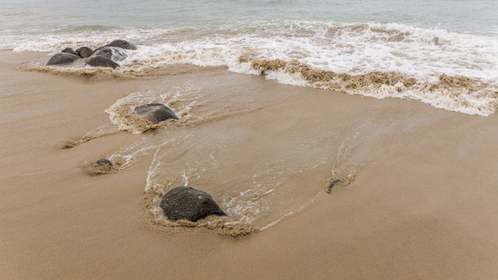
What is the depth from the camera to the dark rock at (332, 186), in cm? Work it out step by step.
Opposite edges: (326, 193), (342, 180)
Actual size parallel to the image plane ≈ 25.3 cm
Size in pixels = √((342 - 326)² + (193 - 180)²) = 21 px
Focal length ≈ 300 px
Depth = focal length × actual size / size in pixels = 300 × 25.3 / 21 = 361.4 cm
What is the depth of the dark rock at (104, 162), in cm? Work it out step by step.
Opposite edges: (95, 162), (112, 164)
Actual size parallel to the image plane ≈ 23.2 cm
Size in pixels = √((112 - 95)² + (164 - 162)²) = 17 px
Depth = focal length × actual size / size in pixels = 300 × 23.2 / 17 = 409.4 cm
